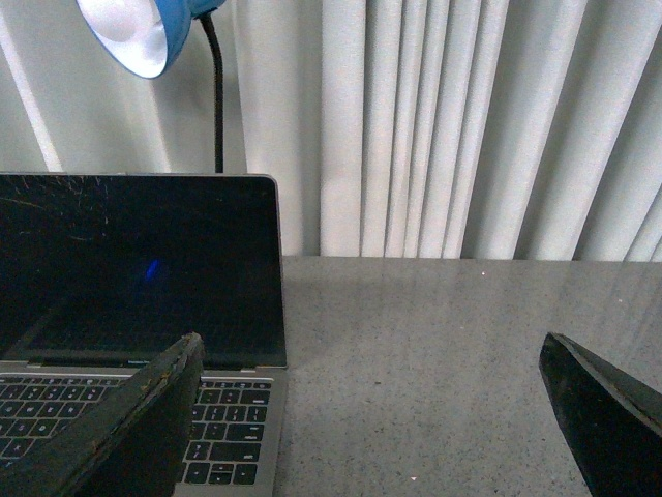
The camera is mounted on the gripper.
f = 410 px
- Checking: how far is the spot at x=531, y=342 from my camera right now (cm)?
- About 47.2 centimeters.
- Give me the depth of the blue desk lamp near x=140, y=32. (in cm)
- About 35.8 centimeters.
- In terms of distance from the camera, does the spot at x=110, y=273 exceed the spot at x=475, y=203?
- Nope.
